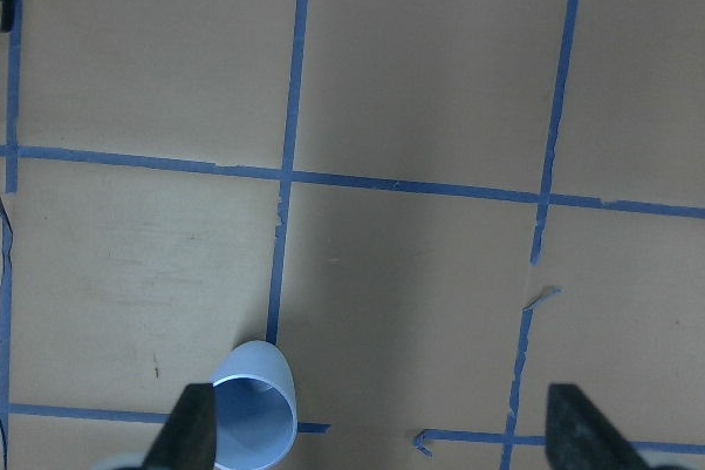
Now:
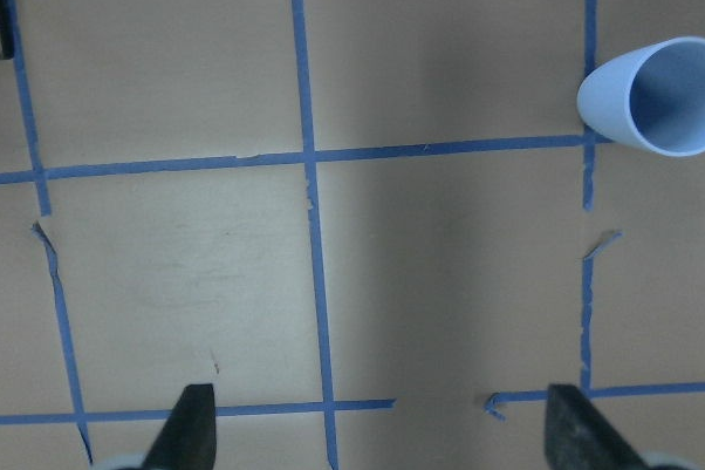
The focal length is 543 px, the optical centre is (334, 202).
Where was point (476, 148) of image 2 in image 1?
[441, 192]
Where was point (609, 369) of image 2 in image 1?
[533, 418]
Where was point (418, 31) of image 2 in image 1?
[405, 76]
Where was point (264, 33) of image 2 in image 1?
[262, 53]
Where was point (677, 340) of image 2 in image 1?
[598, 398]
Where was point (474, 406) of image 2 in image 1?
[405, 440]
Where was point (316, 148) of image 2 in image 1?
[294, 168]
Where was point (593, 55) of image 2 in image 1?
[557, 123]
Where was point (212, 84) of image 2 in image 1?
[204, 92]
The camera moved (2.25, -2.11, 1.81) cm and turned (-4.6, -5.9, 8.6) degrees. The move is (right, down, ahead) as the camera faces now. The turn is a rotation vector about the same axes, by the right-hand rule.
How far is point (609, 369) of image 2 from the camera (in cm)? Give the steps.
In image 1: (533, 418)
Lens distortion: small
Without the rotation = (533, 418) rotated by (4.6, 5.9, -8.6) degrees = (621, 341)
Shift in y = 341 − 369 = -28 px
Pixels from centre = 341 − 202 = 139 px
Depth = (focal length × move down − pixels from centre × move ahead) / shift = (543 × (-2.11) − 139 × 1.81) / (-28) = (-1145.73 − 251.59) / (-28) = -1397.32 / (-28) = 49.9 cm
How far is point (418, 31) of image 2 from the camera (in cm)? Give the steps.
In image 1: (405, 76)
Lens distortion: small
Without the rotation = (405, 76) rotated by (4.6, 5.9, -8.6) degrees = (441, 13)
Shift in x = 441 − 418 = 23 px
Pixels from centre = 441 − 334 = 107 px
Depth = (focal length × move right − pixels from centre × move ahead) / shift = (543 × 2.25 − 107 × 1.81) / 23 = (1221.75 − 193.67) / 23 = 1028.08 / 23 = 44.7 cm
